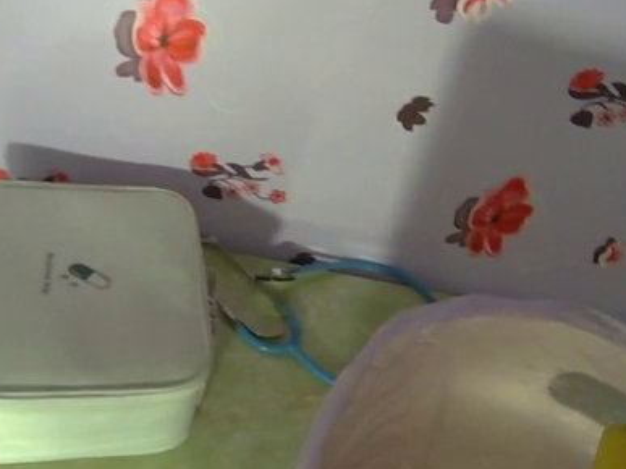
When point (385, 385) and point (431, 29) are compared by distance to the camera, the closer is point (385, 385).
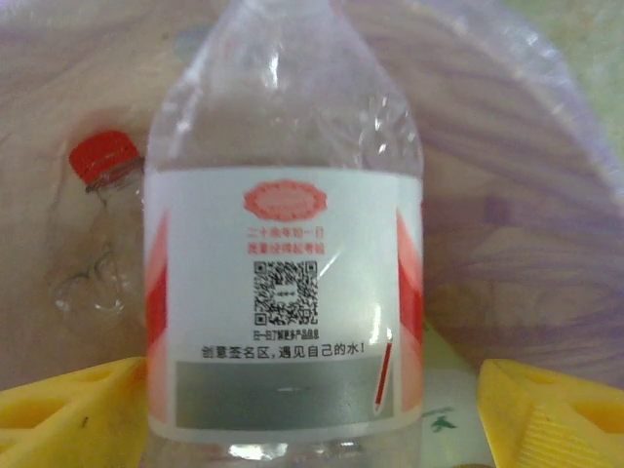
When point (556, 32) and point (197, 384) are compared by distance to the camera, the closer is point (197, 384).
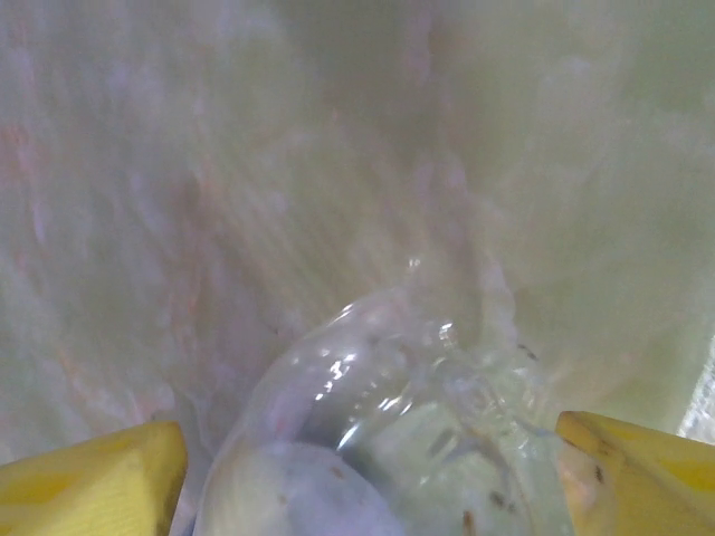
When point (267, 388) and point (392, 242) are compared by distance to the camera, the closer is point (392, 242).
